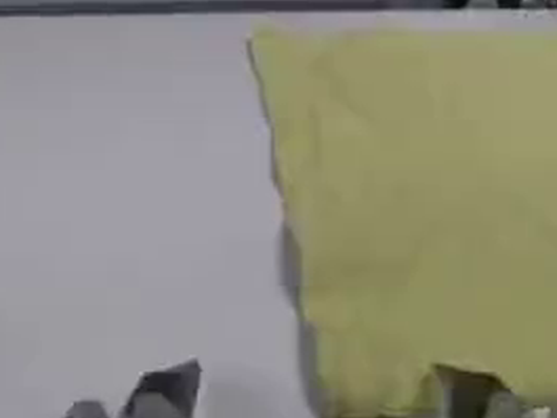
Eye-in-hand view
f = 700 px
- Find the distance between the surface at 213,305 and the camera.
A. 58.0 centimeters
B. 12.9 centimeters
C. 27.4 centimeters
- C
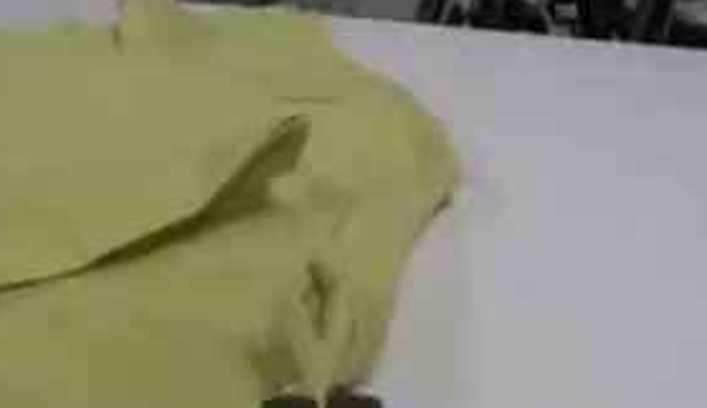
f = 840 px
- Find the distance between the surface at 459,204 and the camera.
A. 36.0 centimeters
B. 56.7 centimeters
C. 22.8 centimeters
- A
